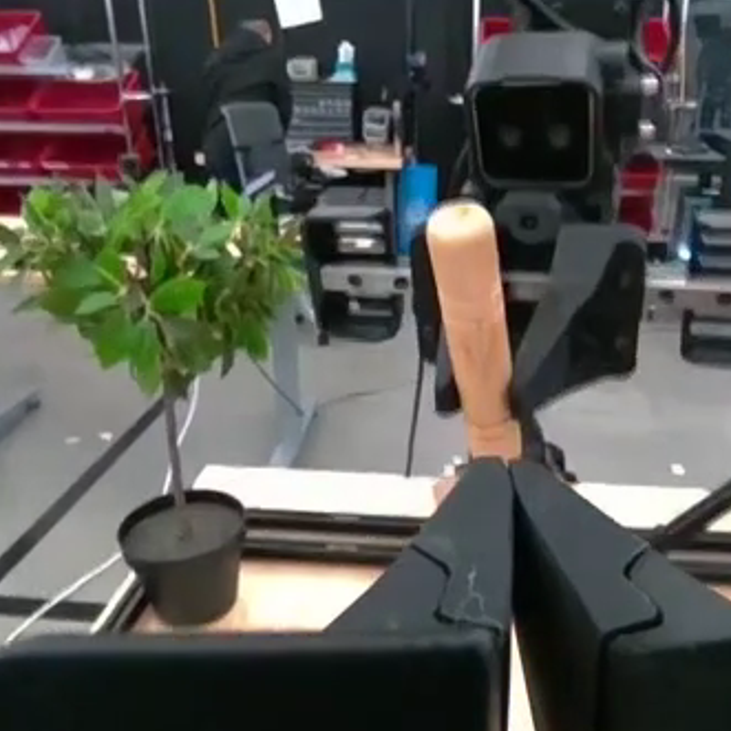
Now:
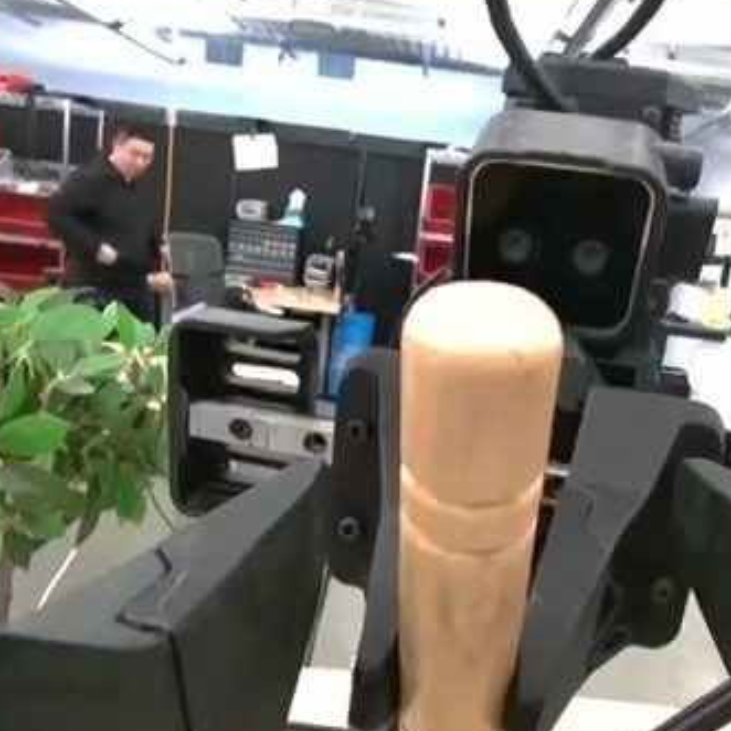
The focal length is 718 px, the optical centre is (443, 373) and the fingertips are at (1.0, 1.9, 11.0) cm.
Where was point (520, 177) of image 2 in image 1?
[504, 93]
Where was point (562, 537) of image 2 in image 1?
[541, 315]
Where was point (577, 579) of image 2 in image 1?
[548, 334]
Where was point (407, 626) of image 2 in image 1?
[454, 363]
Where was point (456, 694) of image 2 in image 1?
[481, 394]
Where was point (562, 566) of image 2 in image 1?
[539, 329]
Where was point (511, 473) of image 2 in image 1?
[481, 284]
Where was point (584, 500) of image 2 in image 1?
[557, 293]
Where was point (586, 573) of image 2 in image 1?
[553, 331]
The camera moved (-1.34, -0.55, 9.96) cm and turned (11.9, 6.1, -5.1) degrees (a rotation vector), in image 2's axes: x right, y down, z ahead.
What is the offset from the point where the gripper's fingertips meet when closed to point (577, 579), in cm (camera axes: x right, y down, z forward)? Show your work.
Match in image 1: (548, 334)
Lens distortion: small
Without the rotation = (548, 334) rotated by (-11.9, -6.1, 5.1) degrees = (468, 490)
Disparity in x = 468 - 577 = -109 px
Pixels from centre = 468 - 443 = 25 px
Depth = (focal length * move right - pixels from centre * move ahead) / disparity = (718 * (-1.34) - 25 * 9.96) / (-109) = (-962.12 - 249) / (-109) = -1211.12 / (-109) = 11.1 cm
Right of the camera = (x - centre x) * depth / focal length = (577 - 443) * 11.1 / 718 = 2.1 cm
Down from the camera = (y - centre y) * depth / focal length = (579 - 373) * 11.1 / 718 = 3.2 cm
Offset = (right, down, depth) - fingertips = (2.1, 3.2, 11.1) - (1.0, 1.9, 11.0) = (1.1, 1.3, 0.1) cm
Is that point where the fingertips would close? maybe
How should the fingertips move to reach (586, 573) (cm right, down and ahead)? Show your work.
Match in image 1: (553, 331)
Lens distortion: small
Without the rotation = (553, 331) rotated by (-11.9, -6.1, 5.1) degrees = (473, 487)
Disparity in x = 473 - 586 = -113 px
Pixels from centre = 473 - 443 = 30 px
Depth = (focal length * move right - pixels from centre * move ahead) / disparity = (718 * (-1.34) - 30 * 9.96) / (-113) = (-962.12 - 298.8) / (-113) = -1260.92 / (-113) = 11.2 cm
Right of the camera = (x - centre x) * depth / focal length = (586 - 443) * 11.2 / 718 = 2.2 cm
Down from the camera = (y - centre y) * depth / focal length = (573 - 373) * 11.2 / 718 = 3.1 cm
Offset = (right, down, depth) - fingertips = (2.2, 3.1, 11.2) - (1.0, 1.9, 11.0) = (1.2, 1.2, 0.2) cm
Is that point where the fingertips would close? maybe
